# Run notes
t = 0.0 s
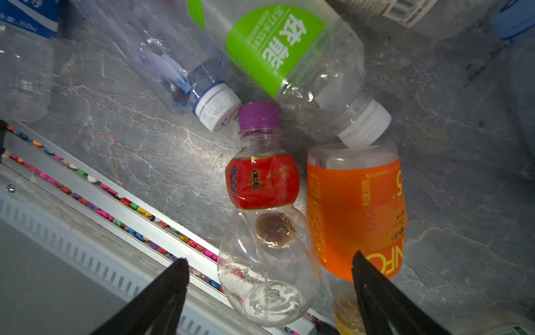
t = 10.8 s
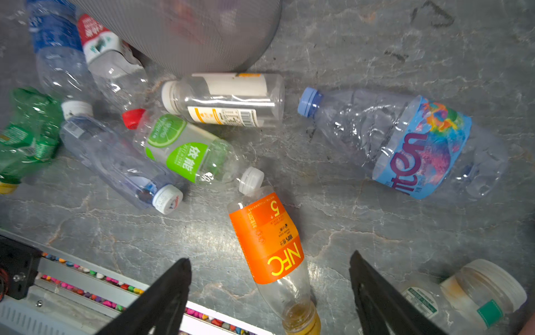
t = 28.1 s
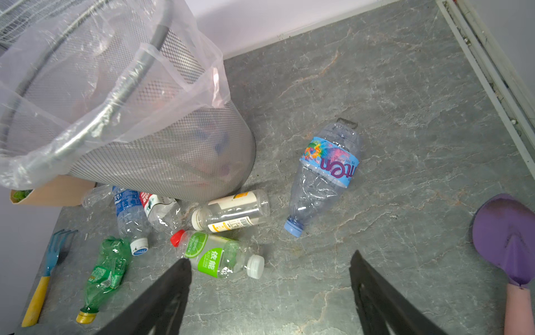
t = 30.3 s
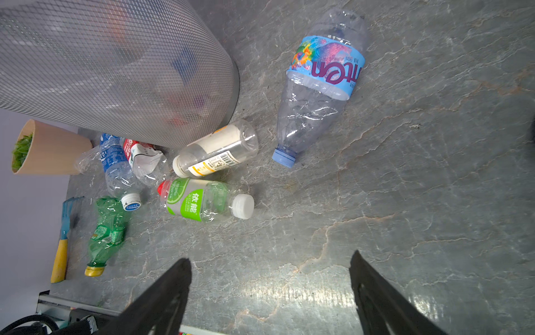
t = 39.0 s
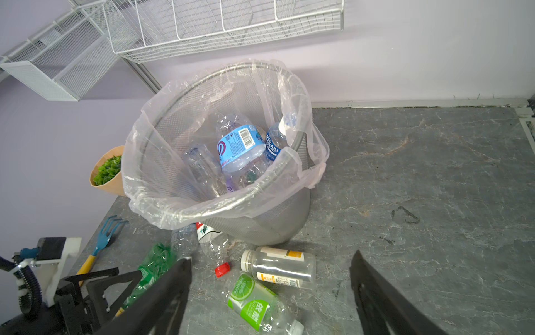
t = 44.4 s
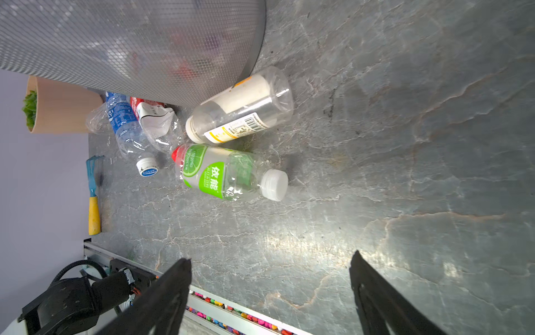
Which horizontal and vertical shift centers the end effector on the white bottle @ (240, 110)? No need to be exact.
left by 0.03 meters, then up by 0.04 meters

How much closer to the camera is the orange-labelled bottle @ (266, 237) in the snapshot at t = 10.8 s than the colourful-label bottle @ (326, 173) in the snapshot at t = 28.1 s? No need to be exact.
0.12 meters

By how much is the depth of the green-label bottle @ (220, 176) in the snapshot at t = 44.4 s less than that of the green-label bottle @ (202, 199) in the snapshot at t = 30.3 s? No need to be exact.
0.05 meters

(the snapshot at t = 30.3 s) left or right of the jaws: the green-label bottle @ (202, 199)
left

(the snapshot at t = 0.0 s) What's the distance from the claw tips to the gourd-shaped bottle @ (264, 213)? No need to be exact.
about 0.04 meters

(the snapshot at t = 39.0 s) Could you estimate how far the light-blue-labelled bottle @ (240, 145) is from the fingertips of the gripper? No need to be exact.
about 0.26 meters

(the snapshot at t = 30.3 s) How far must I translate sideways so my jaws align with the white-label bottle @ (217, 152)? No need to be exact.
left by 0.08 meters

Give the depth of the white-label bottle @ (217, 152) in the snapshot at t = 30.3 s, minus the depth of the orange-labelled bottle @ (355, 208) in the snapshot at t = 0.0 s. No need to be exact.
0.16 meters

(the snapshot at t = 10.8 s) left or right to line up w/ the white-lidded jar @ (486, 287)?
right

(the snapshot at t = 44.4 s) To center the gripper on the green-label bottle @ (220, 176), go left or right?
left

